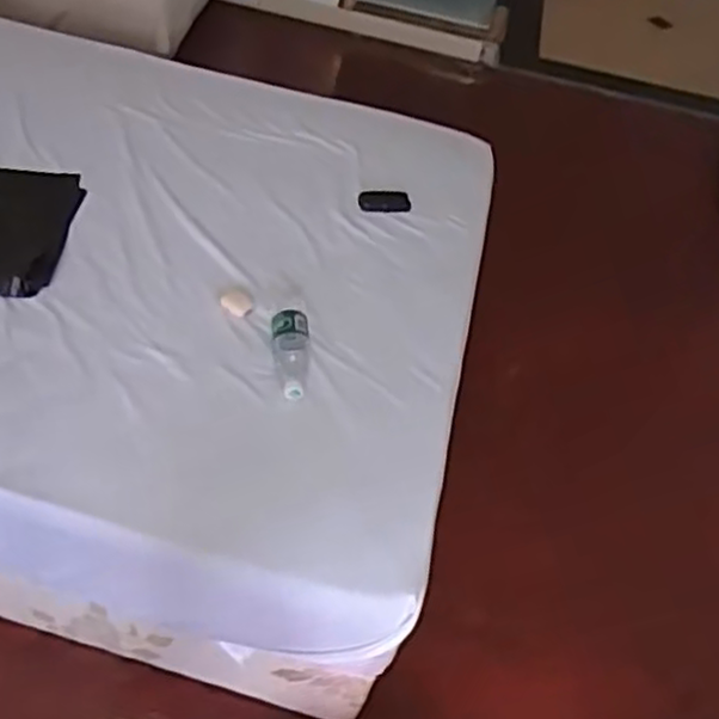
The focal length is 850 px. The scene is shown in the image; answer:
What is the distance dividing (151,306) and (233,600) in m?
0.559

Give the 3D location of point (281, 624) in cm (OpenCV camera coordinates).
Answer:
(-12.1, 39.9, 127.3)

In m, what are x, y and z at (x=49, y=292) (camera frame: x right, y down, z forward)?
(-0.572, -0.124, 1.513)

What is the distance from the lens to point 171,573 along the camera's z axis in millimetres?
1268

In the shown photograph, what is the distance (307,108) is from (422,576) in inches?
50.05

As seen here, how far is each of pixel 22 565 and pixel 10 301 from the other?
1.553ft

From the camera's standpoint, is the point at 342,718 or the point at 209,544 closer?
the point at 209,544

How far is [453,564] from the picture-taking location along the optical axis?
166.8 cm

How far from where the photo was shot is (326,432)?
141.1cm

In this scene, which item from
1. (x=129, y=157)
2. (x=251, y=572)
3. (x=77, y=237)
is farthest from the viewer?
(x=129, y=157)

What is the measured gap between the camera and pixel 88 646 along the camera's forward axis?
1510 millimetres

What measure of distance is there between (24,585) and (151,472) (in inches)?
12.99

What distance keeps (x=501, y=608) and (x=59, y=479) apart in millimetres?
896

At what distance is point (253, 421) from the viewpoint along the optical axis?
1408 mm

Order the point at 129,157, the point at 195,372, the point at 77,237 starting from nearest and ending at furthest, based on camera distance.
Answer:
the point at 195,372 < the point at 77,237 < the point at 129,157

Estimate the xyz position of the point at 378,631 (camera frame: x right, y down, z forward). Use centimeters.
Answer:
(2.3, 39.4, 123.7)

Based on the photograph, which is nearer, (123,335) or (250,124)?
(123,335)

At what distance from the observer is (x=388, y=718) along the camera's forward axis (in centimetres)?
150.4

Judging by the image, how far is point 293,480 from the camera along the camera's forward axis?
4.352 ft

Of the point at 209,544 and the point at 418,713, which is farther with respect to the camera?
the point at 418,713

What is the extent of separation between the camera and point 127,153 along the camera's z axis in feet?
6.382

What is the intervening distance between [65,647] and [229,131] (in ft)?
3.902

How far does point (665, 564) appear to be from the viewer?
2.399 meters
